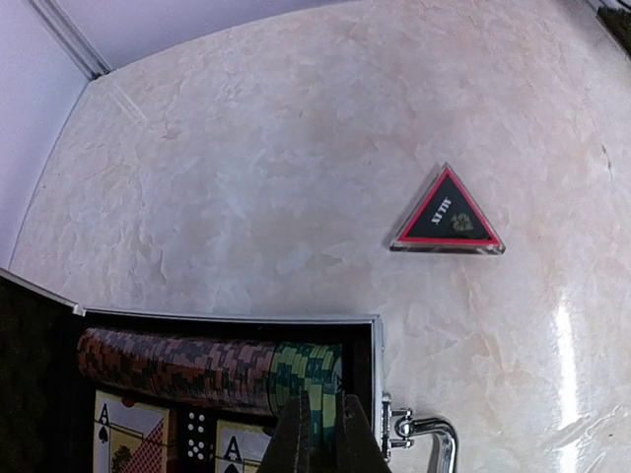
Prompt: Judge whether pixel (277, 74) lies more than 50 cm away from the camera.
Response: no

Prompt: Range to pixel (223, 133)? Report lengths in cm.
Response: Maybe 28.7 cm.

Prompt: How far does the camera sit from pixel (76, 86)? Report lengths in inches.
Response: Maybe 17.7 in.

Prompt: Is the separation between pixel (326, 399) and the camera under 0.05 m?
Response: no

